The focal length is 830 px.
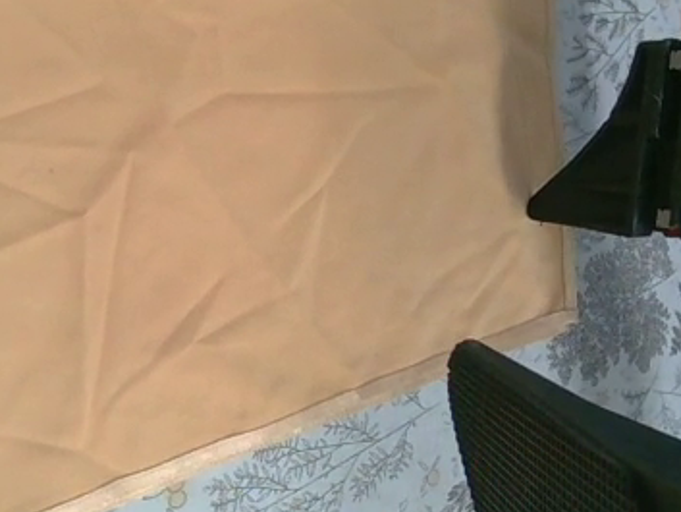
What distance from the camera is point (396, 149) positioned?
44.9 cm

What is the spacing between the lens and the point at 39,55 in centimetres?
31.6

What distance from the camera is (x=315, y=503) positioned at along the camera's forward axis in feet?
1.39

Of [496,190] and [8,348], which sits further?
[496,190]

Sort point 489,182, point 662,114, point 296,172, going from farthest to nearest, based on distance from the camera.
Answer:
1. point 489,182
2. point 662,114
3. point 296,172

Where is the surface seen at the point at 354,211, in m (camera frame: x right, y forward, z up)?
(0.005, 0.431, 0.023)

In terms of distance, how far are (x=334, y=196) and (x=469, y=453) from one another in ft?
0.94

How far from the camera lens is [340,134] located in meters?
0.42

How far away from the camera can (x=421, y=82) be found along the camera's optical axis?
0.46 metres

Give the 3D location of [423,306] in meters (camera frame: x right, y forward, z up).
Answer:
(0.043, 0.467, -0.027)

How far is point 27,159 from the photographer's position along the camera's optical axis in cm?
31.5

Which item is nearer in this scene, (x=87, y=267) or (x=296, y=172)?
(x=87, y=267)

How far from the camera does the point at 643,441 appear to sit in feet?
0.33

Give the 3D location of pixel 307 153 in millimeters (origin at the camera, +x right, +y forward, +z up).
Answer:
(-17, 409, 50)

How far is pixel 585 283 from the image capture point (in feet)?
1.88

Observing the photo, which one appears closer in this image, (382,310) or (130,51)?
(130,51)

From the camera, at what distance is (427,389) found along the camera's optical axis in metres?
0.48

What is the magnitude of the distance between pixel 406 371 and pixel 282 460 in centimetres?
9.0

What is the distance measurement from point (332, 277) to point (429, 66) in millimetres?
131

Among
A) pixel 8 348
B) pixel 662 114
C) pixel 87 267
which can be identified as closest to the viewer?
pixel 8 348

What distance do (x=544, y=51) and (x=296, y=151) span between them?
20.8cm

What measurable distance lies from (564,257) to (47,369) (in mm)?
347

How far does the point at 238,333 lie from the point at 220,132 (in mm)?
93
